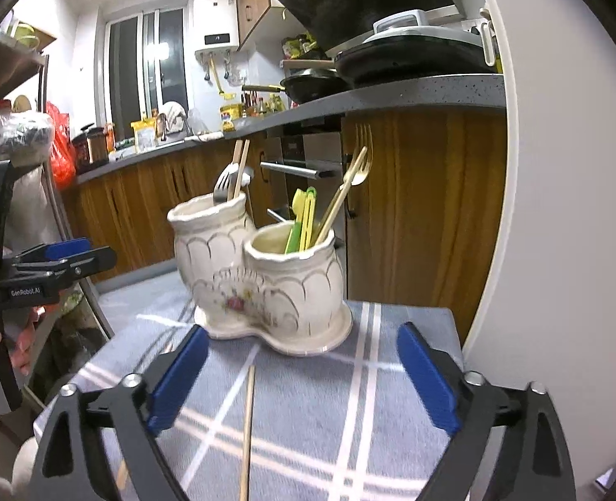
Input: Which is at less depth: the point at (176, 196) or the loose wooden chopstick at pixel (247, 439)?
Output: the loose wooden chopstick at pixel (247, 439)
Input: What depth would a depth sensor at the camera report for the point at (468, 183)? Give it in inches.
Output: 12.0 in
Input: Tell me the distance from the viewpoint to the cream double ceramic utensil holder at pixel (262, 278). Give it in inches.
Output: 8.1 in
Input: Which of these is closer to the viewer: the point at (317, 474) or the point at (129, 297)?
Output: the point at (317, 474)
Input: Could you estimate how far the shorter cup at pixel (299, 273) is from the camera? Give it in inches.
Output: 7.9 in
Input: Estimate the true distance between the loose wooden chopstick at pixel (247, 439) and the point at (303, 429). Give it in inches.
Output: 1.9 in
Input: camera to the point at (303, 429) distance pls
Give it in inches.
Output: 6.7 in
